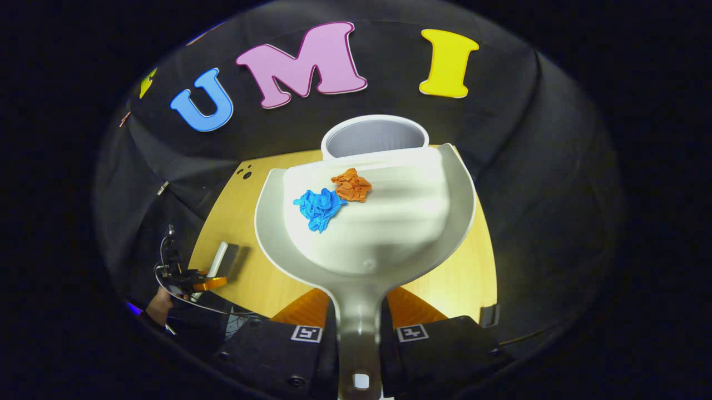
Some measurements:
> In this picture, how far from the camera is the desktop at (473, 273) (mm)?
335 millimeters or so.
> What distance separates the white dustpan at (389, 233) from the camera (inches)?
The depth is 6.0 inches.
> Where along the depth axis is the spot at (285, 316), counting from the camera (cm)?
It's 7.9 centimeters away.
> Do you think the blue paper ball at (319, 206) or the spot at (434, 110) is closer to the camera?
The blue paper ball at (319, 206) is in front.
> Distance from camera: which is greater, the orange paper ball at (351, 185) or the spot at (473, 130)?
I think the spot at (473, 130).
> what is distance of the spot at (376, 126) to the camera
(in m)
0.393 meters from the camera.
